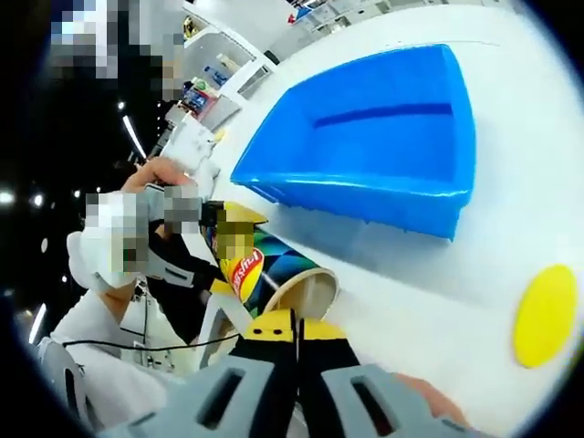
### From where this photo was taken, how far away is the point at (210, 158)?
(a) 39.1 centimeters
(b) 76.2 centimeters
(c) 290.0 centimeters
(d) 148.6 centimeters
b

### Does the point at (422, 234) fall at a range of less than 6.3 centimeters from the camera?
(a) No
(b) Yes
a

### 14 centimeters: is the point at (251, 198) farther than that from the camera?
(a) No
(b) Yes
b

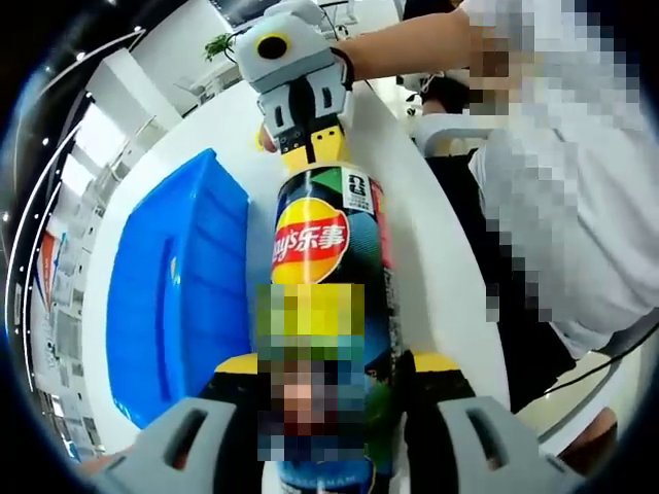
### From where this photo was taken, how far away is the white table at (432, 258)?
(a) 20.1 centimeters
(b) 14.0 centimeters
b

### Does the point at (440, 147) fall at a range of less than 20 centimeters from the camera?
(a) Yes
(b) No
b

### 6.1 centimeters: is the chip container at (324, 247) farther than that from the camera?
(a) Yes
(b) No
a

